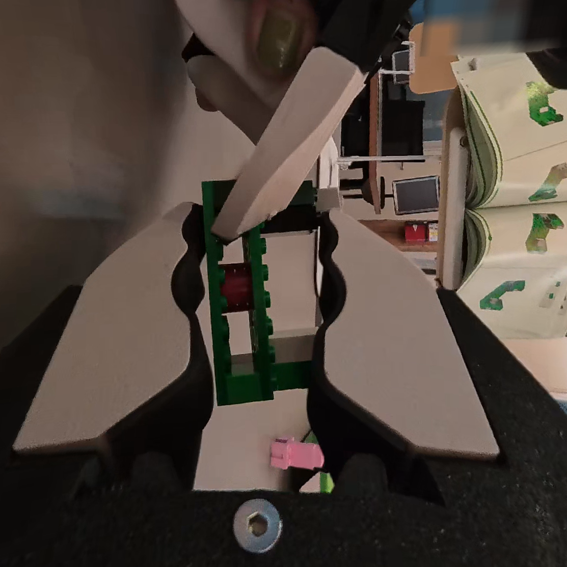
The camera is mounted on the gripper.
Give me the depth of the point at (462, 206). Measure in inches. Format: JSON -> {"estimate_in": 19.4}
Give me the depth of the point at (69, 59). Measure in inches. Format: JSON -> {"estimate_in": 4.2}
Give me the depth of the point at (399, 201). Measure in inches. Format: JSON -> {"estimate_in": 118.5}
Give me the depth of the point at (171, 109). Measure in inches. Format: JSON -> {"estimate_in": 6.4}
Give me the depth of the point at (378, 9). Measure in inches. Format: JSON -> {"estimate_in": 3.8}
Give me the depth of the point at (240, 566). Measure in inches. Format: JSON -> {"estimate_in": 2.0}
